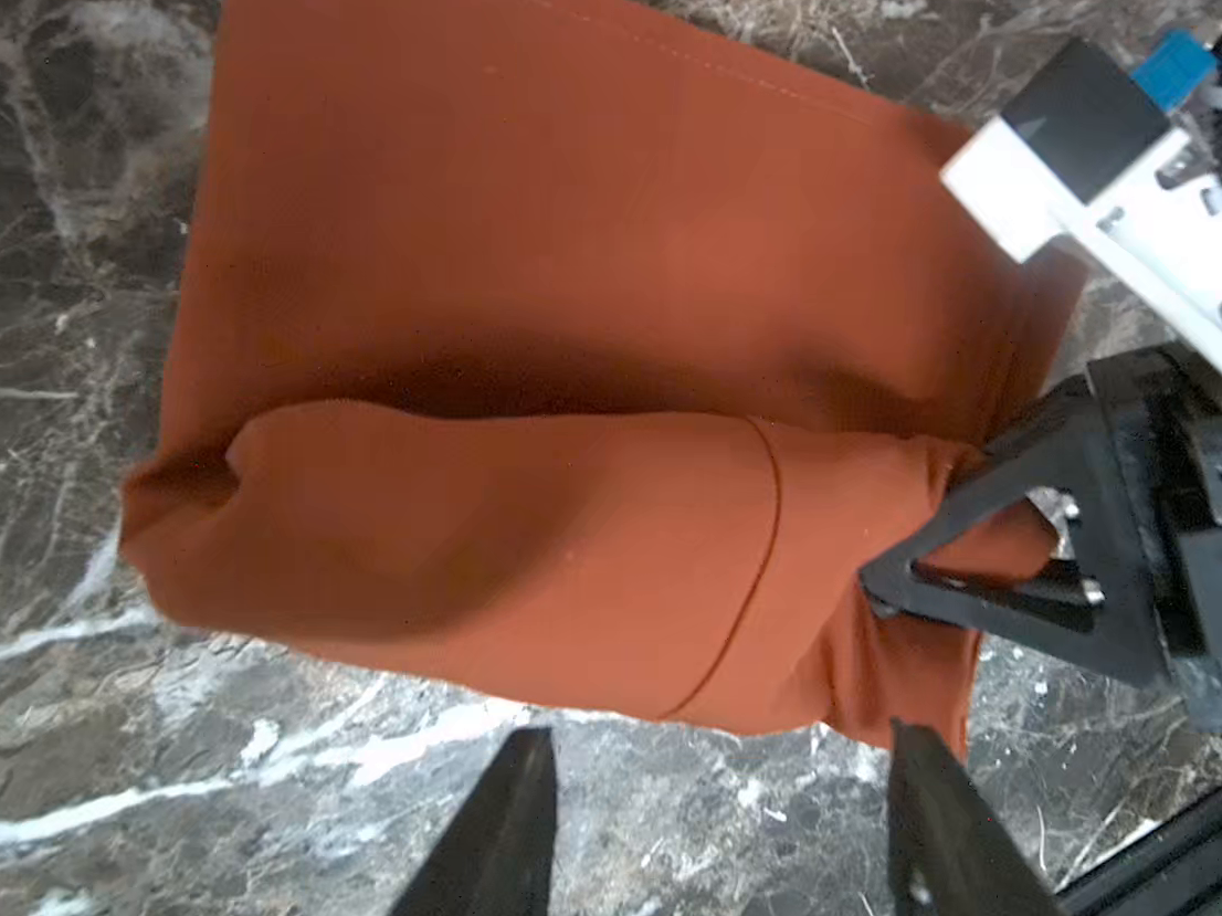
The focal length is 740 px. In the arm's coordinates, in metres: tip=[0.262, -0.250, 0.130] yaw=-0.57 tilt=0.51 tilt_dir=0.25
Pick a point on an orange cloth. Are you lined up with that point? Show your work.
Orange cloth: pixel (608, 340)
Going straight down, the gripper lands at: (610, 579)
Offset right in the image: about 0.012 m
Offset up in the image: about 0.042 m
Image right, in the arm's axes = (cos(yaw), sin(yaw)) = (cos(-0.57), sin(-0.57)) = (0.842, -0.540)
Image up, in the arm's axes = (-sin(yaw), cos(yaw)) = (0.540, 0.842)
Move = offset right * image right + offset up * image up = 0.012 * (0.842, -0.540) + 0.042 * (0.540, 0.842) = (0.033, 0.029) m
Goal = tip + move = (0.262, -0.250) + (0.033, 0.029) = (0.295, -0.221) m
Distance to move = sqrt(0.033^2 + 0.029^2) = 0.044 m
Lined up (within 0.02 m)? 0.044 >= 0.02, so no
